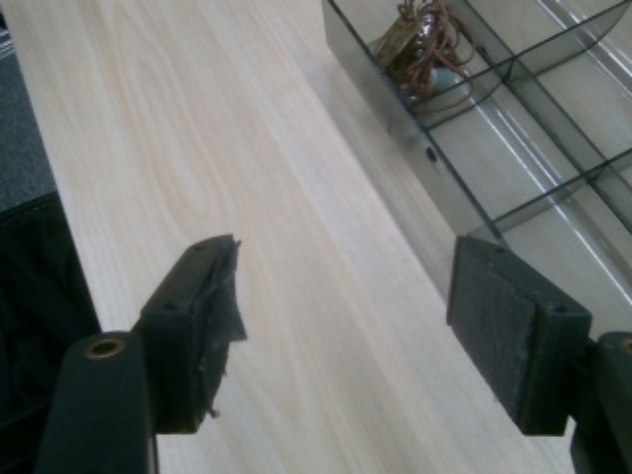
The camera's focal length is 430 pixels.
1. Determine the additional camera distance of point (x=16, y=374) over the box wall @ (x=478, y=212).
4.8 inches
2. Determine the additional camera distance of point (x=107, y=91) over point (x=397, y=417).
2.5 inches
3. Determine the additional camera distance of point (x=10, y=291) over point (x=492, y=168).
4.1 inches
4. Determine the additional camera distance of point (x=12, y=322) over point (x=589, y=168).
3.8 inches
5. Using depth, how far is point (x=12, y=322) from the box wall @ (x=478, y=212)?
12.1 inches
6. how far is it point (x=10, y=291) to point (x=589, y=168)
14.3 inches
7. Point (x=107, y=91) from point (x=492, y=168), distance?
8.1 inches
